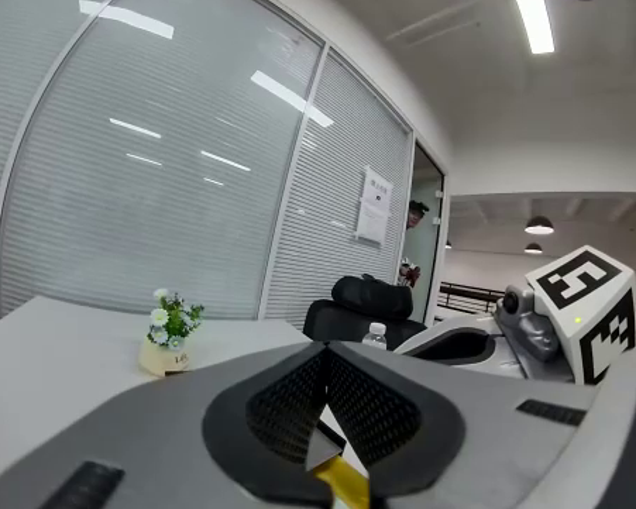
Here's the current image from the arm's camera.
Need the farther of pixel (502,157) and pixel (205,157) from the camera. Pixel (502,157).
quick check: pixel (316,168) or pixel (484,184) closer to cam? Pixel (316,168).
So how far away from us is pixel (429,188) in this picture? 2.22 m.
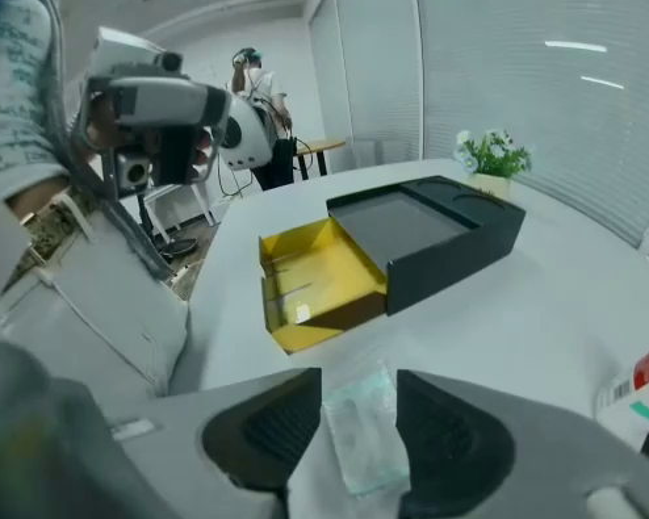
Need the farther of the small whitish packet at (368,450) and the yellow drawer at (318,281) from the camera. The yellow drawer.
quick check: pixel (405,355) or pixel (192,319) closer to cam? Pixel (405,355).
So how far away from us is pixel (334,189) in this picture? 0.61 m.
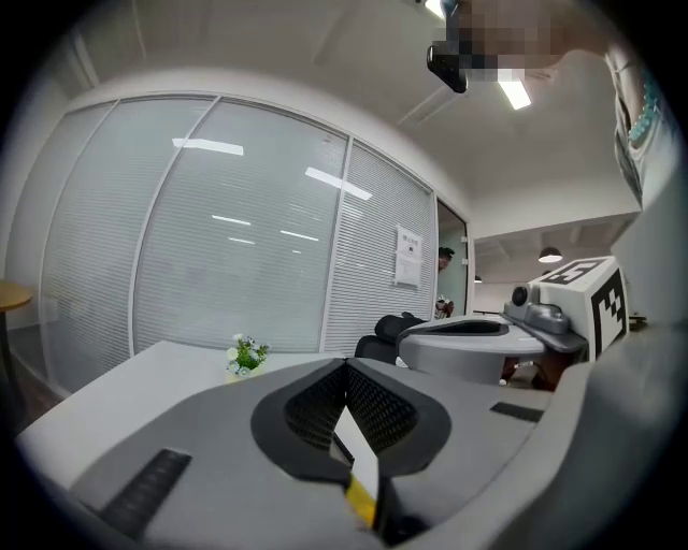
Need the farther of the plant at (245,355) and pixel (347,313) from the camera. Pixel (347,313).
quick check: pixel (341,154) or pixel (290,139) closer to cam? Pixel (290,139).
So how far away from us is pixel (360,284) in this picture? 1.07 m.
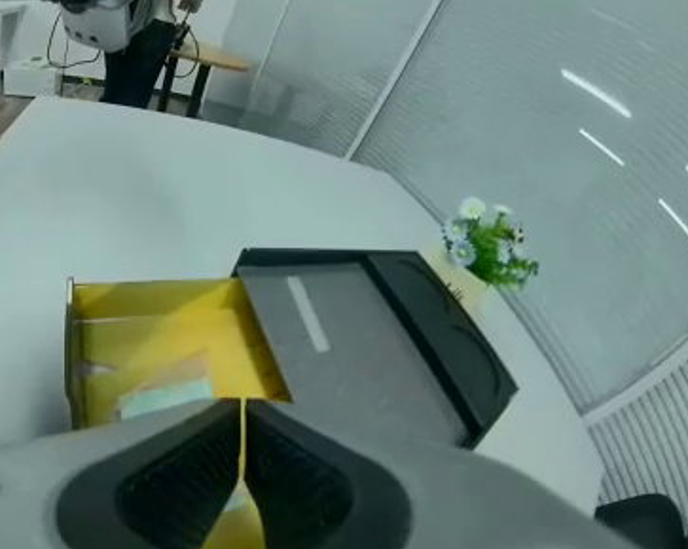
Need the farther of pixel (76,300) and the yellow drawer at (186,307) from the camera. The yellow drawer at (186,307).
quick check: pixel (344,10) or pixel (275,283) closer to cam? Pixel (275,283).
So how far away from us is pixel (260,38) in this picture? 1.58 m.
